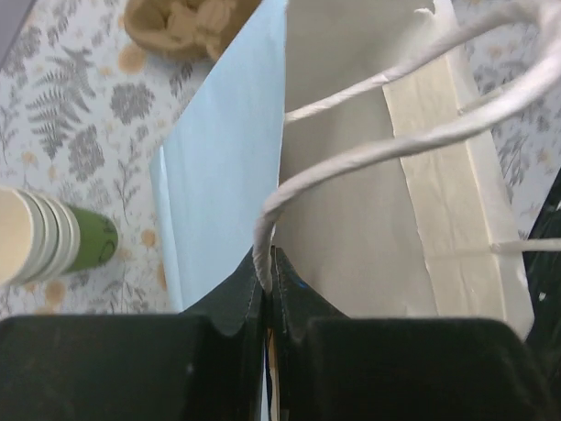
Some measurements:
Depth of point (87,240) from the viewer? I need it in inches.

Around 14.2 in

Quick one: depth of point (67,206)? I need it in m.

Around 0.350 m

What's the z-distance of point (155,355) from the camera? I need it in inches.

Around 1.2 in

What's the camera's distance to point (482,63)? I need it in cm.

Around 41.1 cm

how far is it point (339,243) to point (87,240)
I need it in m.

Around 0.258 m

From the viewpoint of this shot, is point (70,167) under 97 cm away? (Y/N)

Y

